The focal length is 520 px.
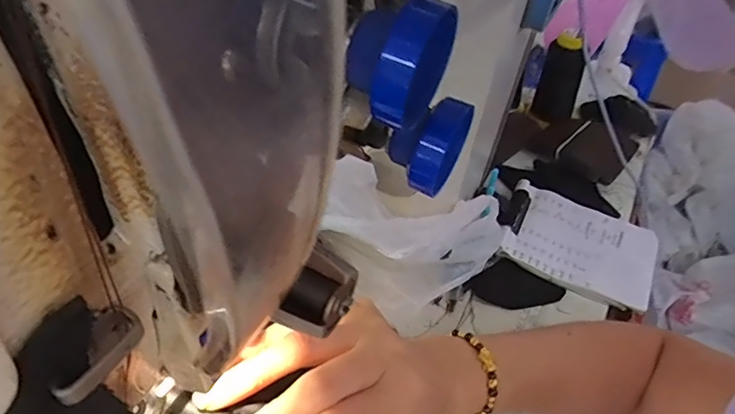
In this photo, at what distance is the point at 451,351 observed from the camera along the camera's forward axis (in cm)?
30.1

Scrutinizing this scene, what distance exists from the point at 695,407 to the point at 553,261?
0.186 meters

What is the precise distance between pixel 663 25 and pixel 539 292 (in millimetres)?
472

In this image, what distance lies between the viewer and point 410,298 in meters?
0.447

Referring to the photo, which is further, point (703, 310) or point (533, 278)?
point (703, 310)

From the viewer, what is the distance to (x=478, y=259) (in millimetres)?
473

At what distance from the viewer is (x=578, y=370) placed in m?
0.345

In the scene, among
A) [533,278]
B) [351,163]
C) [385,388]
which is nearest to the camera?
[385,388]

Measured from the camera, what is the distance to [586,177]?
0.568 metres

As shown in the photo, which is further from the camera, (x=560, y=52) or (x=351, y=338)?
(x=560, y=52)

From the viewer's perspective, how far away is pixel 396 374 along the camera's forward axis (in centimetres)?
22.5

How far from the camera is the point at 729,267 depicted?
0.835 metres

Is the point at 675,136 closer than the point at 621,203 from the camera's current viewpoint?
No

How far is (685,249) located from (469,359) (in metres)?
0.737

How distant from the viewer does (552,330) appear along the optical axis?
0.361 m

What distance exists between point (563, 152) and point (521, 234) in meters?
0.133

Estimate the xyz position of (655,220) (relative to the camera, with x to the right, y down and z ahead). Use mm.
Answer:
(513, 23, 926)

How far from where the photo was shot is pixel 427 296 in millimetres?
453

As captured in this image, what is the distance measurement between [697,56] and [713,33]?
0.070 m

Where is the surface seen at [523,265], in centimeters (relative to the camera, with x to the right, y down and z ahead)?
(14.9, 5.6, 49.9)

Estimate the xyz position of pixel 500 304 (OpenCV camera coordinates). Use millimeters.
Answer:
(121, 89, 475)

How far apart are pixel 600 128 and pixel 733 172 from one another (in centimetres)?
43.7

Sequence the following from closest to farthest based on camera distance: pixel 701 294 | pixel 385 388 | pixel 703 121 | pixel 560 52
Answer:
pixel 385 388
pixel 560 52
pixel 701 294
pixel 703 121
